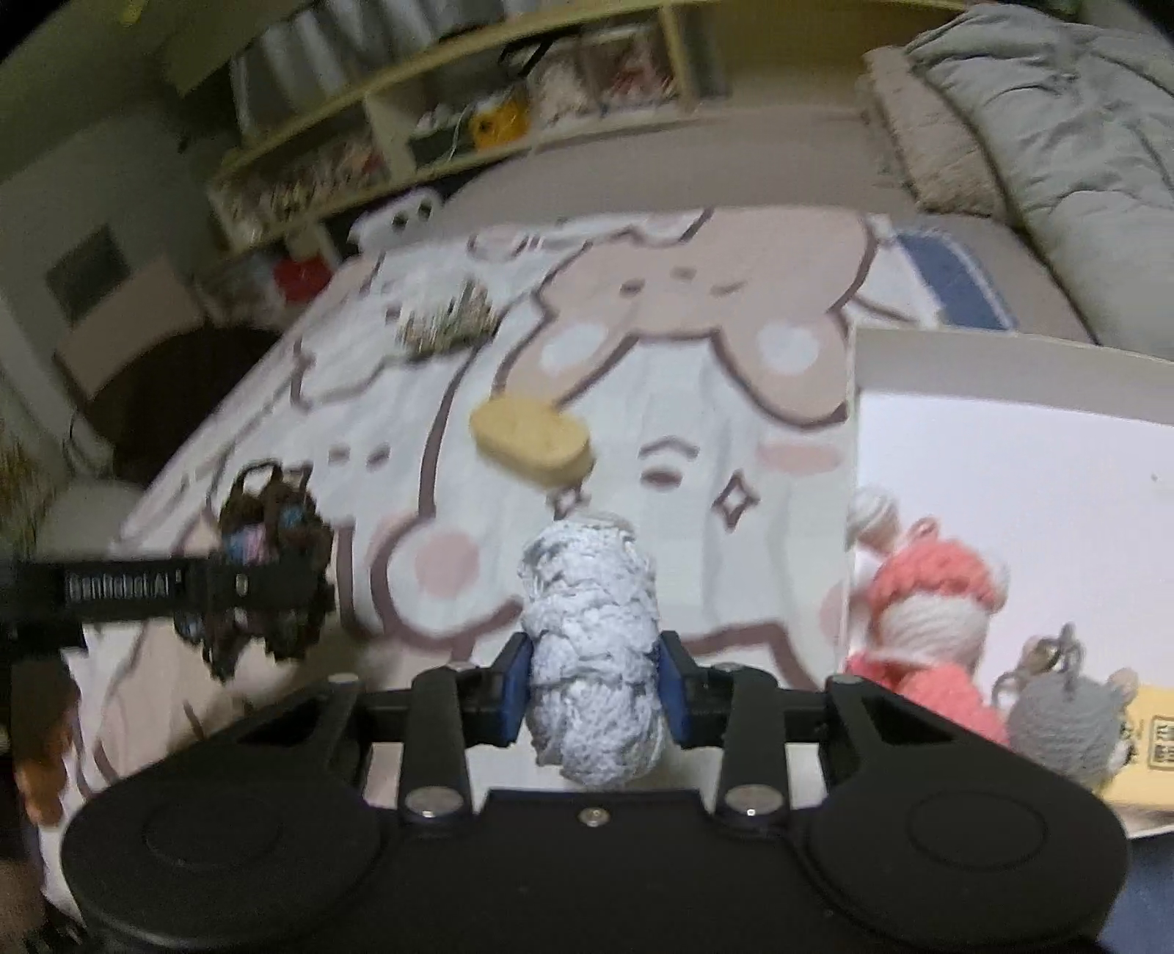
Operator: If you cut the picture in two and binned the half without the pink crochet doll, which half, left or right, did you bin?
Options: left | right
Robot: left
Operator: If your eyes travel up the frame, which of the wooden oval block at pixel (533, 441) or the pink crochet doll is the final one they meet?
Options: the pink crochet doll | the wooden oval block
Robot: the wooden oval block
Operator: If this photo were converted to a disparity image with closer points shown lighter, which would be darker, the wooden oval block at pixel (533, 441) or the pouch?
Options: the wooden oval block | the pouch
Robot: the wooden oval block
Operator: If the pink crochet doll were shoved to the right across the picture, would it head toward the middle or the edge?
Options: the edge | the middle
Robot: the edge
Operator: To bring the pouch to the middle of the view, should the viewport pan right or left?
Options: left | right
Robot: left
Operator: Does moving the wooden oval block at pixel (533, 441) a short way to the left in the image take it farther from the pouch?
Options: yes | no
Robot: no
